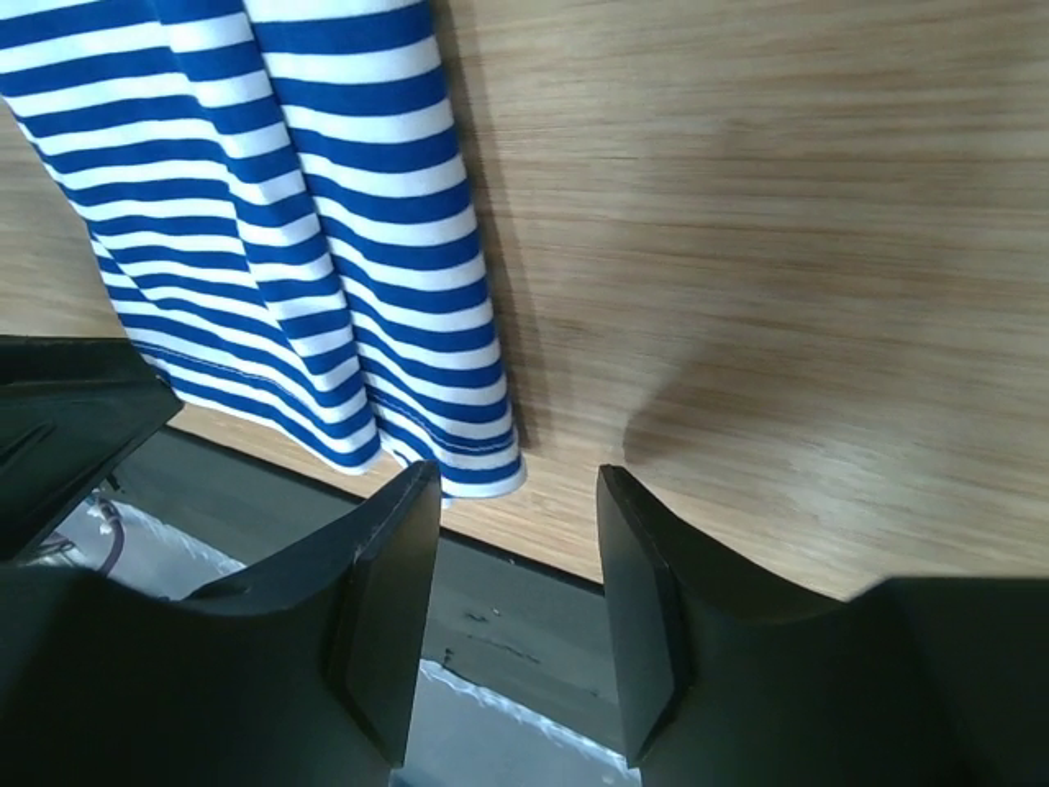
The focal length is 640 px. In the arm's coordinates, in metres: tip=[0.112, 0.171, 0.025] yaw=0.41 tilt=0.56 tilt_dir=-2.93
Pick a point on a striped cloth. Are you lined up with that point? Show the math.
Striped cloth: at (253, 154)
Where the gripper would land: (549, 428)
Error right in the picture ≈ -0.058 m
Error up in the picture ≈ 0.063 m
Picture right, in the arm's axes = (cos(yaw), sin(yaw)) = (cos(0.41), sin(0.41)) = (0.917, 0.399)
Picture up, in the arm's axes = (-sin(yaw), cos(yaw)) = (-0.399, 0.917)
Move = error right · picture right + error up · picture up = -0.058 · (0.917, 0.399) + 0.063 · (-0.399, 0.917) = (-0.078, 0.035) m
Target = tip + move = (0.112, 0.171) + (-0.078, 0.035) = (0.034, 0.206) m
Distance to move = √((-0.078)² + 0.035²) = 0.085 m
Lined up (within 0.02 m)? 0.085 ≥ 0.02, so no
